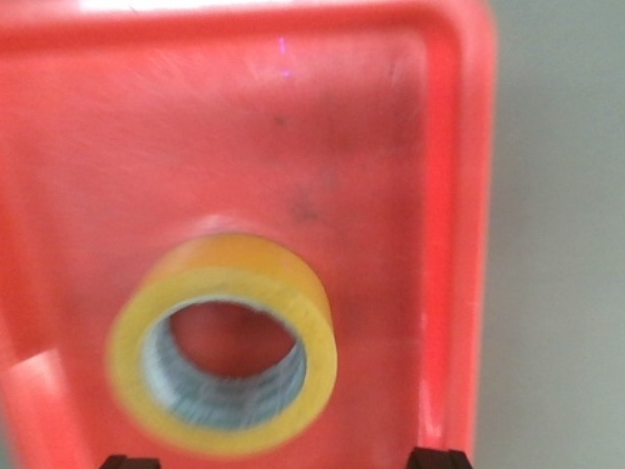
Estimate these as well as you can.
Is the arm less likely to bump nearby things while moving the red tray at [86, 127] than while moving the tape at [208, 413]?

no

Is it false that the tape at [208, 413] is bigger than the red tray at [86, 127] in real life?

yes

Which way should the wrist camera pan, left or right, to push the tape at [208, 413] out of the image soonest?

right

